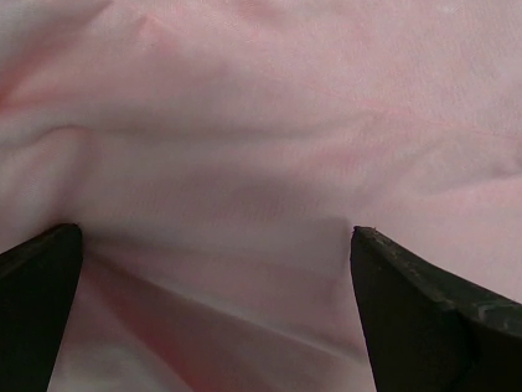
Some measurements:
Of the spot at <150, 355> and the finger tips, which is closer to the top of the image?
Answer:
The finger tips are nearer the top of the image than the spot at <150, 355>.
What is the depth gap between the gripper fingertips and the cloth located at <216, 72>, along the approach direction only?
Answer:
Depth-wise, along the approach, the cloth located at <216, 72> lies in front of the fingers by 2.6 cm.
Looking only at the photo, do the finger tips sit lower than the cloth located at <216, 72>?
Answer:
Yes.
